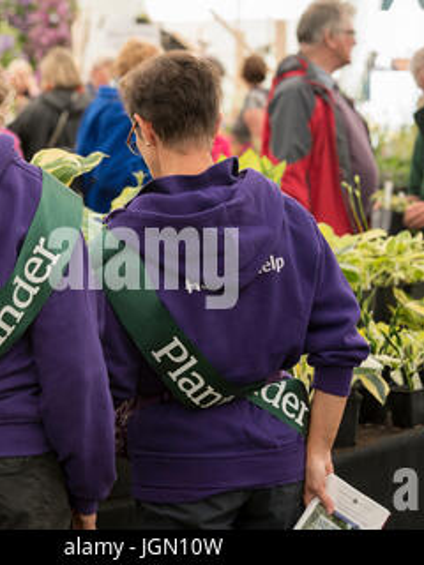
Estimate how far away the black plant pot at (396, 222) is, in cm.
516.2
